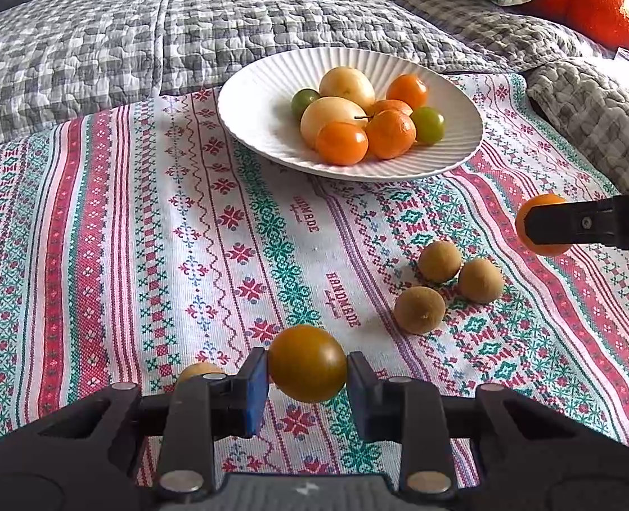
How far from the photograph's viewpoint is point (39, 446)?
0.197 feet

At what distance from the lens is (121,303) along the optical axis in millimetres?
217

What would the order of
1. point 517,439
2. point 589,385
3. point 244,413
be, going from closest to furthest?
1. point 517,439
2. point 244,413
3. point 589,385

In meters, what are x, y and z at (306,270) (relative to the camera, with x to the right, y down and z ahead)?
(-0.005, 0.009, 0.251)

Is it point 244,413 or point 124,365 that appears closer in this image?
point 244,413

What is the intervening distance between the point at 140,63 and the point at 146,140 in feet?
0.32

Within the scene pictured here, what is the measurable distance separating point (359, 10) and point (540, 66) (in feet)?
0.74

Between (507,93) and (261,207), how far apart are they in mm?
309

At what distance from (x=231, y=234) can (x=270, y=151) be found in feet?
0.20

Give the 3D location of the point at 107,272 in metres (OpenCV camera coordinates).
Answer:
(-0.123, 0.010, 0.230)

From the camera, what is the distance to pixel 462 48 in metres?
0.41

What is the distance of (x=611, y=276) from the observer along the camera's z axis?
25.1 cm

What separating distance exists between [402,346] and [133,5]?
0.48m

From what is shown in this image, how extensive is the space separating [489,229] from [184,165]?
0.22m

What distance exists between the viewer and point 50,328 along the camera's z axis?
20.8cm

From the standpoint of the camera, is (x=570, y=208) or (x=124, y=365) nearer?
(x=570, y=208)

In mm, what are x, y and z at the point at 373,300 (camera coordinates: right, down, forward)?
(34, 26, 238)

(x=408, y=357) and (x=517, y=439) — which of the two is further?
(x=408, y=357)

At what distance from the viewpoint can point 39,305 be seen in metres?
0.22

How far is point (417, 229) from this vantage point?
0.27 meters

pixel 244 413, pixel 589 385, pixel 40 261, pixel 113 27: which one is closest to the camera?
pixel 244 413

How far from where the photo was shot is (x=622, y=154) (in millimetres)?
332

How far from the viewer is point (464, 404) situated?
96 mm
